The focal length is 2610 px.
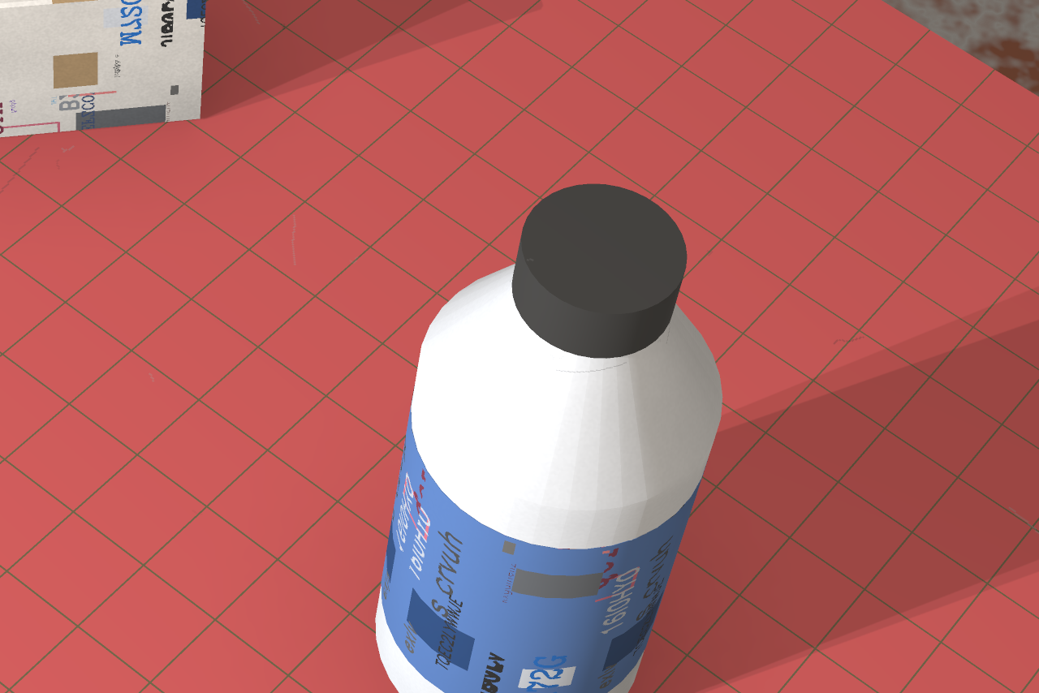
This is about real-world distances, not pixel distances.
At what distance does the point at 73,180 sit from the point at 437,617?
0.170m

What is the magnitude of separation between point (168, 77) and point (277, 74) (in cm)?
3.7

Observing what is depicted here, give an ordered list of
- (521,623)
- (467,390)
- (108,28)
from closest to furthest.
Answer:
(467,390)
(521,623)
(108,28)

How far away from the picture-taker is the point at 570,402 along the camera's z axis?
472 mm

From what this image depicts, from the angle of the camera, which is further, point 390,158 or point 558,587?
point 390,158

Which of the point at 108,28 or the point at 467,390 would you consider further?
the point at 108,28

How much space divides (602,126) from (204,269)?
4.42 inches

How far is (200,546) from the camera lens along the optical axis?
0.573m

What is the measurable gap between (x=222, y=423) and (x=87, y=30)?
0.327 ft

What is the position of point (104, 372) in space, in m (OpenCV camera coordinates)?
(-0.095, 0.006, 0.598)

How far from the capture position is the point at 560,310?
1.505 ft

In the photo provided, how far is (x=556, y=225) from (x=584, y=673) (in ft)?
0.361

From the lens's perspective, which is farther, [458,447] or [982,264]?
[982,264]

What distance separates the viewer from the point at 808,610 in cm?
58.4

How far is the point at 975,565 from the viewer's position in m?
0.597

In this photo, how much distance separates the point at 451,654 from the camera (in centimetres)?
52.9

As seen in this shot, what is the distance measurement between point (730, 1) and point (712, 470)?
15.4 centimetres

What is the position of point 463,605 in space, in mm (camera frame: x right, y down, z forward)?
(-11, 51, 514)

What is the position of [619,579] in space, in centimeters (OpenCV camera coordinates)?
(1.9, 4.5, 50.4)

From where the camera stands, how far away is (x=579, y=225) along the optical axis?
0.468 meters

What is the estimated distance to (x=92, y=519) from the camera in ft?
1.881

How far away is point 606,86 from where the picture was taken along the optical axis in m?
0.673

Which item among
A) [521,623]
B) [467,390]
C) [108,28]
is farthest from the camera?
[108,28]
